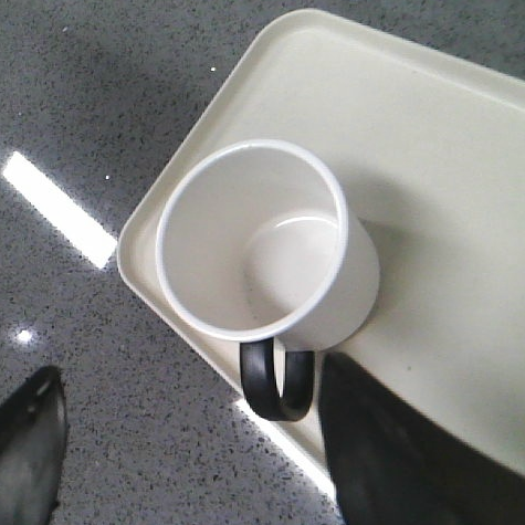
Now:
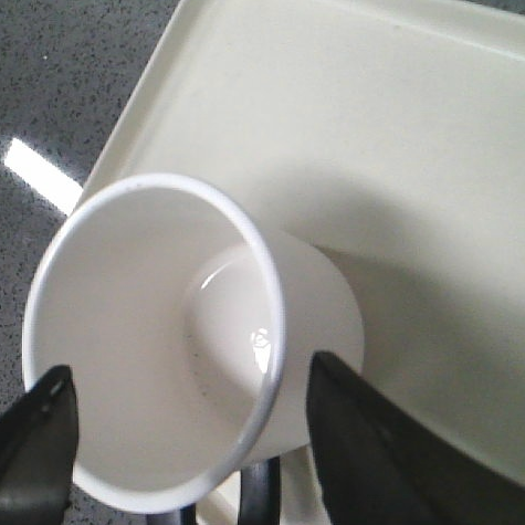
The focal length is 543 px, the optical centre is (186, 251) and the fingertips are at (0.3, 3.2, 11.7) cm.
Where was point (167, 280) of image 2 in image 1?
[238, 229]
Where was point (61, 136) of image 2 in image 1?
[144, 128]
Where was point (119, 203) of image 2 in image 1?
[231, 159]
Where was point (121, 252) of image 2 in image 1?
[219, 198]
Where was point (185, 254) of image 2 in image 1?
[254, 212]
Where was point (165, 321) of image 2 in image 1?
[232, 260]
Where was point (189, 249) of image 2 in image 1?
[258, 208]
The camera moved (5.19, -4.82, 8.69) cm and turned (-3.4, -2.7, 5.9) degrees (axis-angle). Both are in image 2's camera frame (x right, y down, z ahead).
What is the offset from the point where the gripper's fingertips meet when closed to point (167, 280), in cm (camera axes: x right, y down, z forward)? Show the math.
Match in image 1: (238, 229)
Lens distortion: small
Without the rotation = (238, 229) rotated by (3.4, 2.7, -5.9) degrees = (260, 190)
Disparity in x = 260 - 167 = 93 px
Pixels from centre = 260 - 186 = 74 px
Depth = (focal length × move right - pixels from centre × move ahead) / disparity = (543 × 5.19 - 74 × 8.69) / 93 = (2818.17 - 643.06) / 93 = 2175.11 / 93 = 23.4 cm
Right of the camera = (x - centre x) × depth / focal length = (167 - 186) × 23.4 / 543 = -0.8 cm
Down from the camera = (y - centre y) × depth / focal length = (280 - 251) × 23.4 / 543 = 1.2 cm
Offset = (right, down, depth) - fingertips = (-0.8, 1.2, 23.4) - (0.3, 3.2, 11.7) = (-1.1, -2.0, 11.7) cm
Between the fingers? no
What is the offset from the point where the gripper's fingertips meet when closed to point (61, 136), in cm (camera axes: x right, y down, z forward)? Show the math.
Match in image 1: (144, 128)
Lens distortion: small
Without the rotation = (144, 128) rotated by (3.4, 2.7, -5.9) degrees = (155, 98)
Disparity in x = 155 - 61 = 94 px
Pixels from centre = 155 - 186 = -31 px
Depth = (focal length × move right - pixels from centre × move ahead) / disparity = (543 × 5.19 - (-31) × 8.69) / 94 = (2818.17 - (-269.39)) / 94 = 3087.56 / 94 = 32.8 cm
Right of the camera = (x - centre x) × depth / focal length = (61 - 186) × 32.8 / 543 = -7.6 cm
Down from the camera = (y - centre y) × depth / focal length = (136 - 251) × 32.8 / 543 = -6.9 cm
Offset = (right, down, depth) - fingertips = (-7.6, -6.9, 32.8) - (0.3, 3.2, 11.7) = (-7.9, -10.1, 21.1) cm
Between the fingers? no
